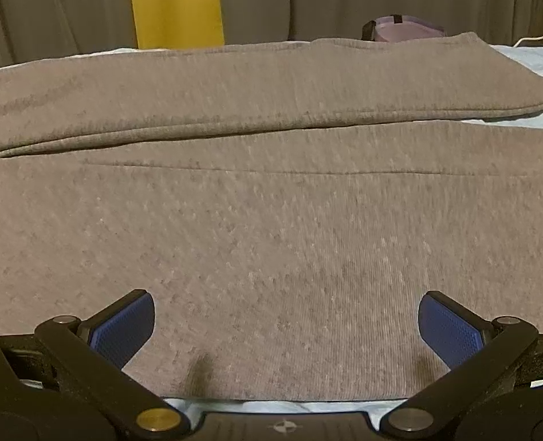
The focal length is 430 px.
What's the camera's distance to pixel column 35, row 23 in millimetres? A rough figure will do. Answer in JSON.
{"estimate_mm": 1047}
Which is the far one, pixel column 441, row 317 or pixel column 516, row 215? Answer in JSON.
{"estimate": "pixel column 516, row 215"}
Pixel column 16, row 304 — depth in millimetres? A rough figure will do. Answer in JSON.
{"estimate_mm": 228}
pixel column 303, row 23 further from lens than pixel column 312, row 326
Answer in JSON.
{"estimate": true}
Depth reading at pixel column 122, row 281 in millimetres? A rough figure will do. Answer in JSON.
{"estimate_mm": 244}
How far would I have to move to get from pixel column 16, row 304 to pixel column 312, row 326 in a straight line in millimetres? A rough figure will do. Answer in JSON.
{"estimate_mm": 179}
